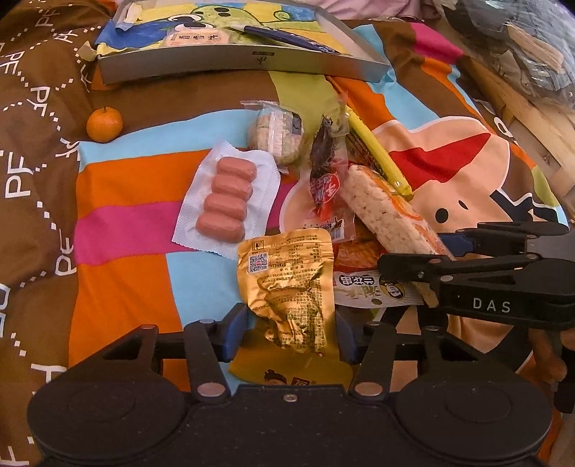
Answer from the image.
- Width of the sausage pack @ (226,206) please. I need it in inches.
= 2.4
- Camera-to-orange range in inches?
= 6.8
